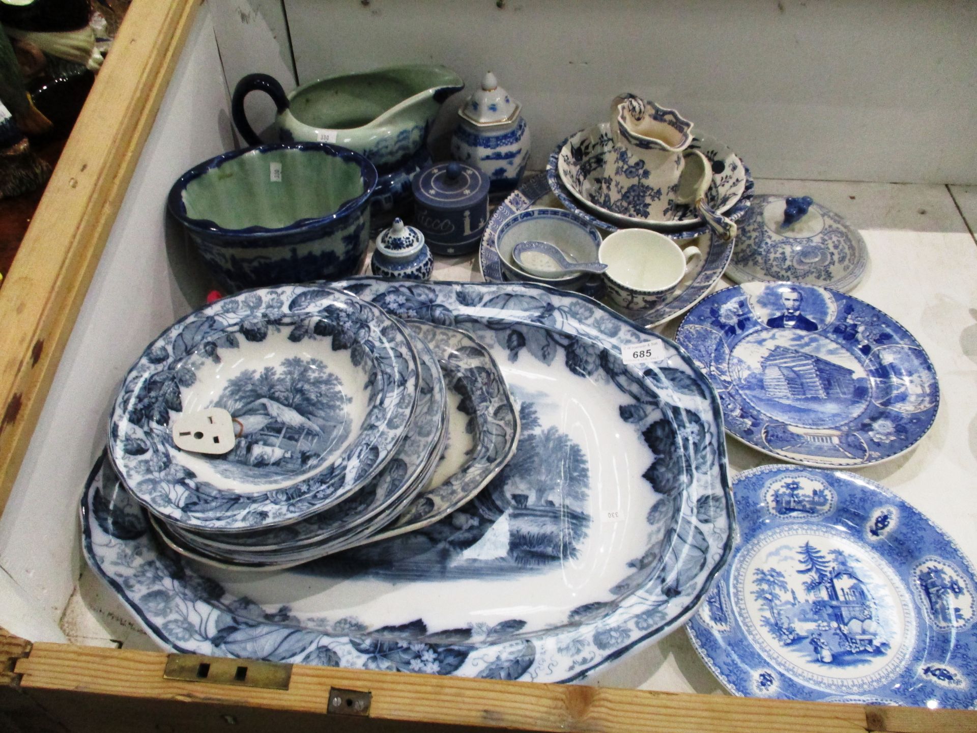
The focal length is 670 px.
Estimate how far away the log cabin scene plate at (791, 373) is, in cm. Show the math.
Opposite edges: (676, 335), (937, 410)
Real size: about 38.1 cm
Size in the image = sqrt((937 - 676)^2 + (410 - 335)^2) = 272 px
Depth = focal length * real size / size in the image = 670 * 38.1 / 272 = 93.8 cm
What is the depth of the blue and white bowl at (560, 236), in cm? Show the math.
Opposite edges: (494, 242), (601, 242)
Real size: about 16.7 cm
Size in the image = 601 - 494 = 107 px
Depth = focal length * real size / size in the image = 670 * 16.7 / 107 = 104.6 cm
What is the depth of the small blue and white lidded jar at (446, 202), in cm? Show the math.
Opposite edges: (451, 161), (451, 255)
Real size: about 14.4 cm
Size in the image = 255 - 161 = 94 px
Depth = focal length * real size / size in the image = 670 * 14.4 / 94 = 102.6 cm
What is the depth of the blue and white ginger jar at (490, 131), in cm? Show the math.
Opposite edges: (491, 72), (492, 191)
Real size: about 19.2 cm
Size in the image = sqrt((492 - 491)^2 + (191 - 72)^2) = 119 px
Depth = focal length * real size / size in the image = 670 * 19.2 / 119 = 108.1 cm
